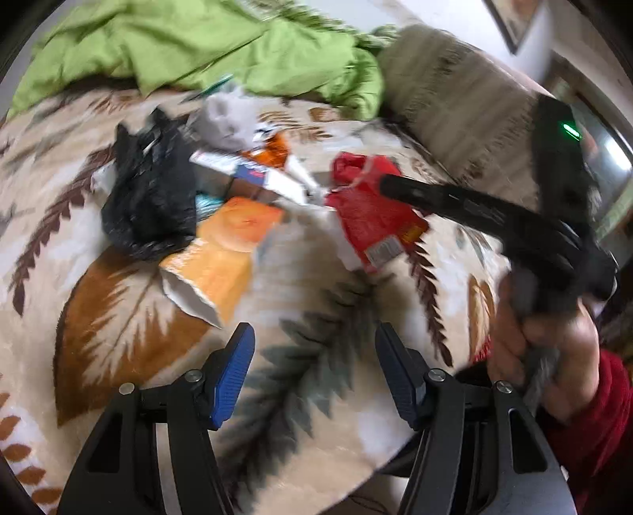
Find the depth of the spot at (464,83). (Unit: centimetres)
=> 42.0
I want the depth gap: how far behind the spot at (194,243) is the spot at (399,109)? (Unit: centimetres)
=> 48.1
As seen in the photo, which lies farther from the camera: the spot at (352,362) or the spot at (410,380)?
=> spot at (352,362)
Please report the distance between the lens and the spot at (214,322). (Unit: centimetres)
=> 13.8
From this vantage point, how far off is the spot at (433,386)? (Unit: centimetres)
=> 6.8
